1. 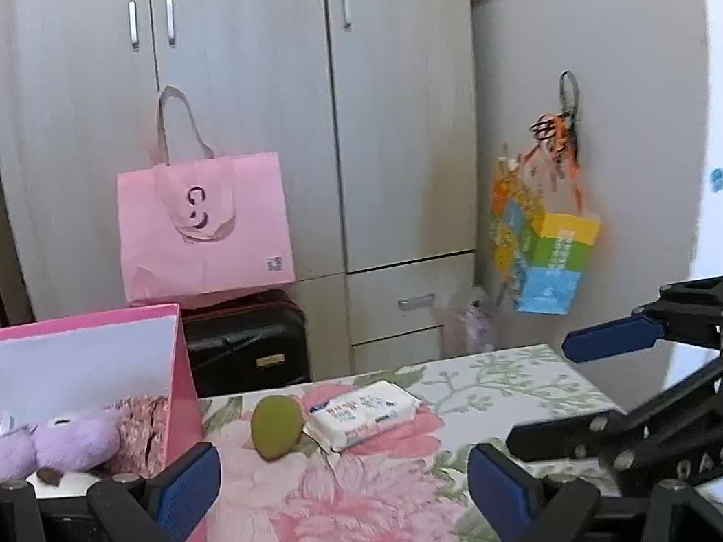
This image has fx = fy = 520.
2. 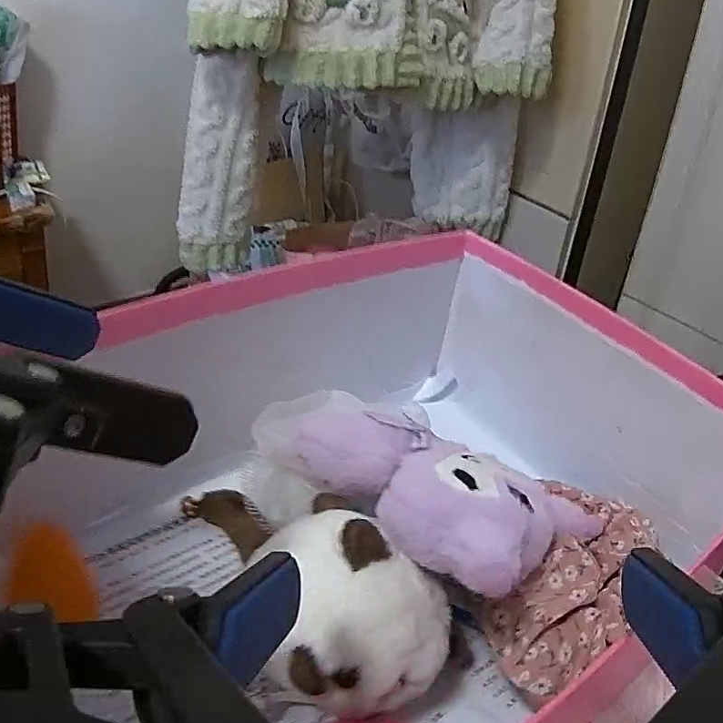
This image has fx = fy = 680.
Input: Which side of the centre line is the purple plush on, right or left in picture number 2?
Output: Right
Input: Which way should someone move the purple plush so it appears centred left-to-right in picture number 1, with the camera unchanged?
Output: Right
